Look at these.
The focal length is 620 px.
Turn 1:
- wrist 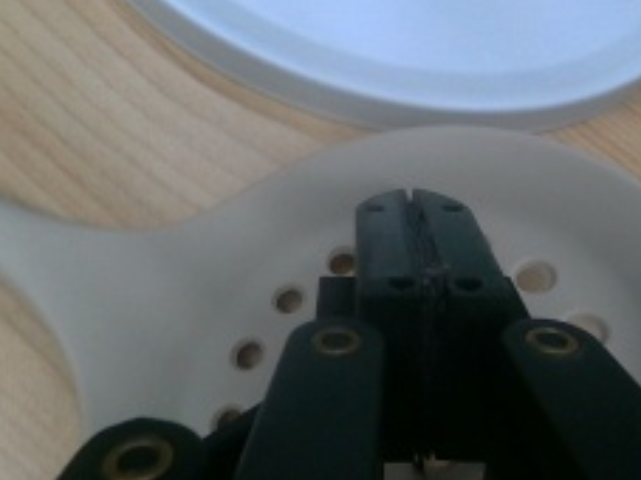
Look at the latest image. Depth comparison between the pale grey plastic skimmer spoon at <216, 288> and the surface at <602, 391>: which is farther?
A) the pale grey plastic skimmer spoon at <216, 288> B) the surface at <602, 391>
A) the pale grey plastic skimmer spoon at <216, 288>
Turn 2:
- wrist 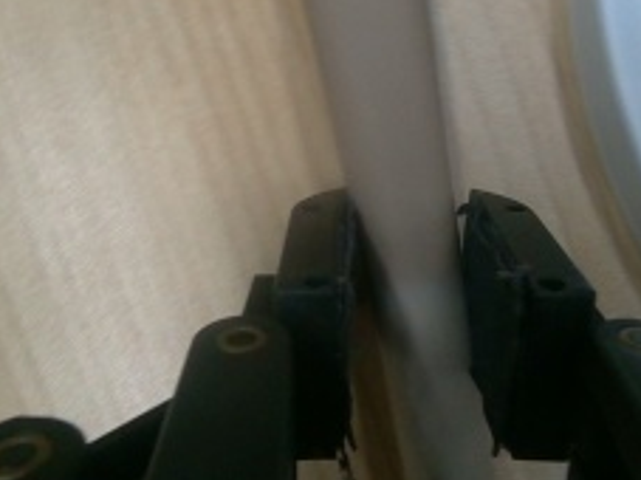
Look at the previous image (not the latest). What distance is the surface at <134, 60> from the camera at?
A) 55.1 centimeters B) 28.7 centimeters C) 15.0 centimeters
C) 15.0 centimeters
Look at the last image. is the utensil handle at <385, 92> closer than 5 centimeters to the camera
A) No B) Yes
A) No
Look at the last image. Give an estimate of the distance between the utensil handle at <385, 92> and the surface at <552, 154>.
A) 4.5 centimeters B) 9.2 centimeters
A) 4.5 centimeters
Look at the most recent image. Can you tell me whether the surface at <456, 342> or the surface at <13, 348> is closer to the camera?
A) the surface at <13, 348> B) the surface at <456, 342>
B) the surface at <456, 342>
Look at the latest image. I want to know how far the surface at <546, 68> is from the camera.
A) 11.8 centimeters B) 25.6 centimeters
A) 11.8 centimeters
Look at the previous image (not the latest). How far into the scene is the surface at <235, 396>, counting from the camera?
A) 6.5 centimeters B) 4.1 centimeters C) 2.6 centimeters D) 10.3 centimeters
D) 10.3 centimeters
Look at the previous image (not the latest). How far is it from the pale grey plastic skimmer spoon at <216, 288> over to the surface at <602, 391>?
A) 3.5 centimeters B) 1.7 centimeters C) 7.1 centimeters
C) 7.1 centimeters
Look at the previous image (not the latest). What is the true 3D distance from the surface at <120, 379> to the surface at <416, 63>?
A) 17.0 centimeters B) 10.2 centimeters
B) 10.2 centimeters
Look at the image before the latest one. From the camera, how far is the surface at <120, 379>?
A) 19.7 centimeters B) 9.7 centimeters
B) 9.7 centimeters
